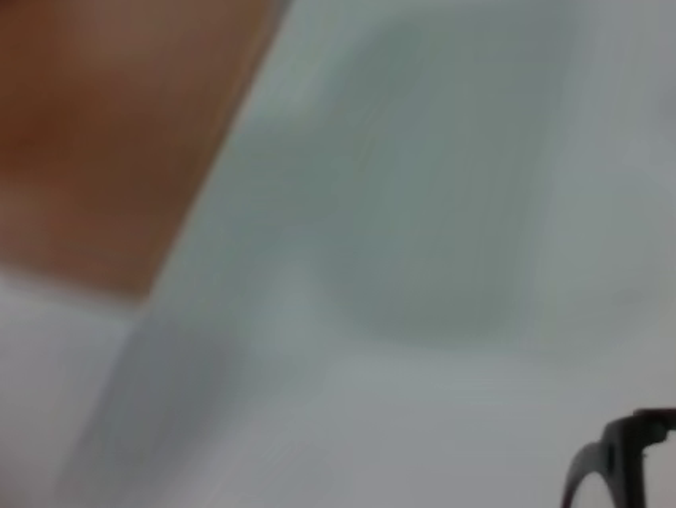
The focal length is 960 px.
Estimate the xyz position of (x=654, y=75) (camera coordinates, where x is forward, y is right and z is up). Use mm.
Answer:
(345, 114, 64)

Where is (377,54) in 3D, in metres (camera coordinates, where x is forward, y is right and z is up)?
(0.338, 0.014, 0.071)

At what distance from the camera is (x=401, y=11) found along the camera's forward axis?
34.9 cm

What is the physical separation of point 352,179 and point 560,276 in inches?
2.91

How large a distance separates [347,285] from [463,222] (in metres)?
0.04

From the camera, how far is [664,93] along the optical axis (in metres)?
0.34

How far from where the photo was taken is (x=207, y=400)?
285mm

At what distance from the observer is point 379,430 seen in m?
0.28

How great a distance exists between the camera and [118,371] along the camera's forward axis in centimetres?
28.9

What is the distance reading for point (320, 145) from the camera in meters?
0.32

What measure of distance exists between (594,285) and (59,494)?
170 mm

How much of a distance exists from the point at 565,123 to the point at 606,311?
71 millimetres

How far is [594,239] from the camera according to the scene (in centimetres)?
31.3

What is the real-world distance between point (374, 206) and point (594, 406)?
0.09 metres

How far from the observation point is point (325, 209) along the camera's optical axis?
31.0cm

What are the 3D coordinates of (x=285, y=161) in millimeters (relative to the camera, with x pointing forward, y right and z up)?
(317, -17, 30)

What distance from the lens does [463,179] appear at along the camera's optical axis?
31.9 cm

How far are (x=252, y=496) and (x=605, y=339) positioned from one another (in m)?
0.12
